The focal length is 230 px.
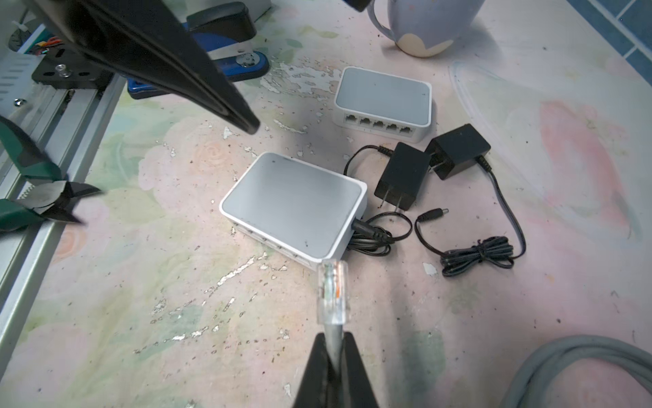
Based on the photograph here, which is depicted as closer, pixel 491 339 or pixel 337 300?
pixel 337 300

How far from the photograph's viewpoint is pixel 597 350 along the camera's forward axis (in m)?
0.178

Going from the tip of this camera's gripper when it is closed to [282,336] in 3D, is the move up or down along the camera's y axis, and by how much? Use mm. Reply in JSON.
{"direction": "down", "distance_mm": 34}

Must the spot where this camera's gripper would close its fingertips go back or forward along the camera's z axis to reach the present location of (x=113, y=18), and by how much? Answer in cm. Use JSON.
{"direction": "back", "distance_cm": 2.5}

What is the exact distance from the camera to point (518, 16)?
395 millimetres

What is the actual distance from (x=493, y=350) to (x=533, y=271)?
0.262 feet

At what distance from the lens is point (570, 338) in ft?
0.593

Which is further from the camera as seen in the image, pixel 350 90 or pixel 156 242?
pixel 350 90

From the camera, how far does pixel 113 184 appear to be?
21.3 cm

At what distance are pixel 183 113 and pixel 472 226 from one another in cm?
32.2

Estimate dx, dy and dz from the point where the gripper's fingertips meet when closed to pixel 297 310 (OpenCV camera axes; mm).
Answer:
(-25, 19, 83)

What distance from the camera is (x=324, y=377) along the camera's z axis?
0.233 ft

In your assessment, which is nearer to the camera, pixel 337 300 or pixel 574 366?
pixel 337 300

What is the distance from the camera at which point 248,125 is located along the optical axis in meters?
0.101

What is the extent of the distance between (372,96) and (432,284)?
0.188 meters

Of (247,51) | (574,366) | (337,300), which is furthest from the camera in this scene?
(247,51)

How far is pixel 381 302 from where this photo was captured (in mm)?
183

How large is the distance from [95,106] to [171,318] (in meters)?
0.244

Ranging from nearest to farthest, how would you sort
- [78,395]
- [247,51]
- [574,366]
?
1. [78,395]
2. [574,366]
3. [247,51]

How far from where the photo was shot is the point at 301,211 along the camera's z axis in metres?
0.172

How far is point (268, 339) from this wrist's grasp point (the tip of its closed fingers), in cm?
9.3

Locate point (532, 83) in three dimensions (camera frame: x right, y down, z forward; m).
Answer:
(0.278, -0.169, 0.317)

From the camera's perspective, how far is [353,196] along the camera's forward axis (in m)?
0.173

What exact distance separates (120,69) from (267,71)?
0.744 ft

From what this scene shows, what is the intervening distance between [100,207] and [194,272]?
0.108 metres

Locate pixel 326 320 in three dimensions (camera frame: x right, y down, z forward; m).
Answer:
(-0.002, 0.036, 0.084)

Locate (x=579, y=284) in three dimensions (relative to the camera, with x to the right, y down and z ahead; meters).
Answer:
(0.217, 0.057, 0.200)
